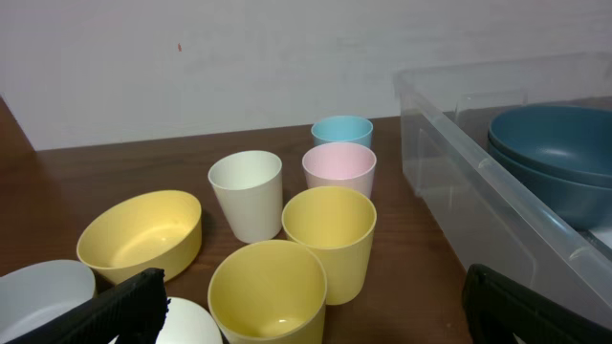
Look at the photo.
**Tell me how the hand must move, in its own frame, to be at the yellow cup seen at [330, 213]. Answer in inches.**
0.8in to the right, then 3.6in down, then 6.9in forward

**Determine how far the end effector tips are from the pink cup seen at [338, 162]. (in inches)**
10.5in

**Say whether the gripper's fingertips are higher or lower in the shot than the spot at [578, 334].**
higher

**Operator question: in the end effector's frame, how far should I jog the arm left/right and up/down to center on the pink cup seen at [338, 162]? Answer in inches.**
1.4in to the right, then 2.9in down

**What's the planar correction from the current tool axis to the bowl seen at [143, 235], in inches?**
7.7in to the left, then 6.2in down

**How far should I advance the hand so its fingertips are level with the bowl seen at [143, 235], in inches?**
8.9in

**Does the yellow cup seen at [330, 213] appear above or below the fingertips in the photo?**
above

